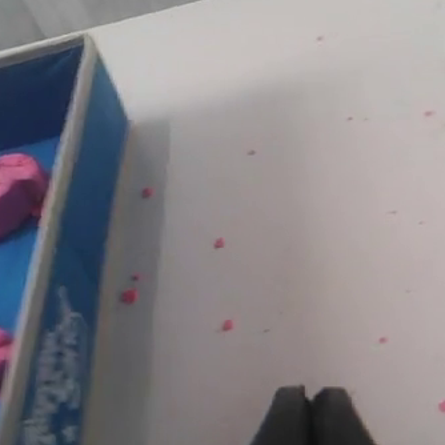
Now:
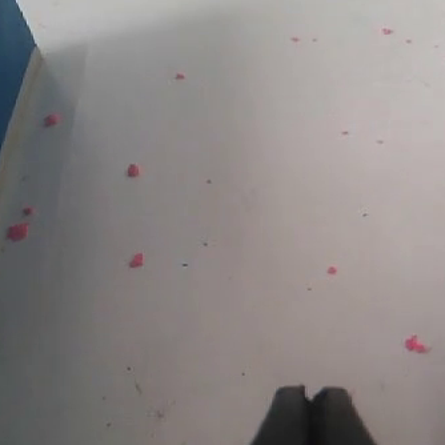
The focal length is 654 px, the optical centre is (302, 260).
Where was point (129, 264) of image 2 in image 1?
[222, 328]
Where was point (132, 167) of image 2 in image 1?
[219, 239]
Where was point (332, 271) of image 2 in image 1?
[382, 340]
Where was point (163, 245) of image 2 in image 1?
[246, 313]
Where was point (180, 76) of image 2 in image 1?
[252, 152]
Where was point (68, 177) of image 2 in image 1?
[166, 248]
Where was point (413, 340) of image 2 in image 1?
out of view
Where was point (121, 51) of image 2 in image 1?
[199, 125]
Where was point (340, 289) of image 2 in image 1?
[388, 357]
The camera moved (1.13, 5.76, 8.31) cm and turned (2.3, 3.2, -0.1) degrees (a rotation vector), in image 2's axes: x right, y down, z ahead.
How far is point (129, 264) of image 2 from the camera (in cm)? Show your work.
Match in image 1: (222, 328)
Lens distortion: small
With the camera's turn undone = (222, 328) rotated by (-2.3, -3.2, 0.1) degrees = (184, 355)
Shift in y = 355 - 264 = 91 px
Pixels from centre = 355 - 260 = 95 px
Depth = (focal length × move down - pixels from centre × move ahead) / shift = (654 × 5.76 - 95 × 8.31) / 91 = (3767.04 - 789.45) / 91 = 2977.59 / 91 = 32.7 cm
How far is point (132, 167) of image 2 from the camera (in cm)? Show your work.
Match in image 1: (219, 239)
Lens distortion: small
With the camera's turn undone = (219, 239) rotated by (-2.3, -3.2, 0.1) degrees = (182, 265)
Shift in y = 265 - 167 = 98 px
Pixels from centre = 265 - 260 = 5 px
Depth = (focal length × move down - pixels from centre × move ahead) / shift = (654 × 5.76 - 5 × 8.31) / 98 = (3767.04 - 41.55) / 98 = 3725.49 / 98 = 38.0 cm
